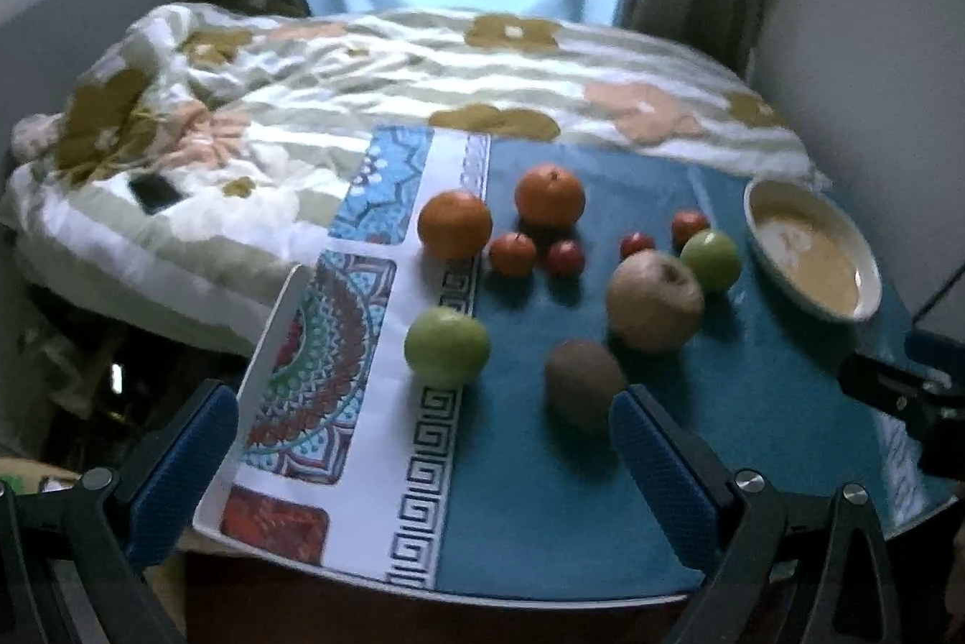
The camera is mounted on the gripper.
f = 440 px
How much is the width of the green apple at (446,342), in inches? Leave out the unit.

2.0

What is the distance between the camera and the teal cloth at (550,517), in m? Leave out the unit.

0.226

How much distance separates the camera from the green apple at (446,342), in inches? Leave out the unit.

10.3

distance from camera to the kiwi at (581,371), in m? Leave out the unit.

0.256

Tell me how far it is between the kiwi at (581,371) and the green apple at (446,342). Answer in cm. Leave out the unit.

8.6

